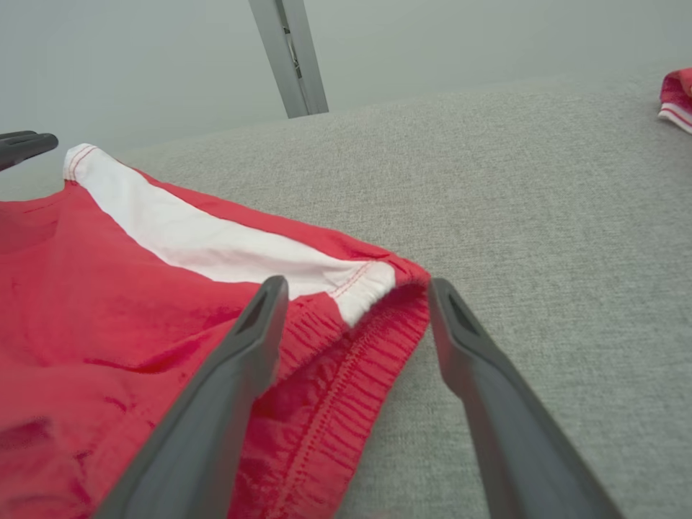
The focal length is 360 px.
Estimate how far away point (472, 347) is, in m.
0.08
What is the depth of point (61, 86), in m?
0.62
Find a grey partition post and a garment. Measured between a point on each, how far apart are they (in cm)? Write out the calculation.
Grey partition post: pixel (282, 22), depth ≈ 55.1 cm
Garment: pixel (115, 238), depth ≈ 20.3 cm
Gap in the image plane ≈ 36.0 cm
Depth gap = 55.1 − 20.3 = 34.8 cm
Straight-line distance = √(gap in the image plane² + depth gap²) = √(36.0² + 34.8²) = 50.1 cm
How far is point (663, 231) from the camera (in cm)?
15.1
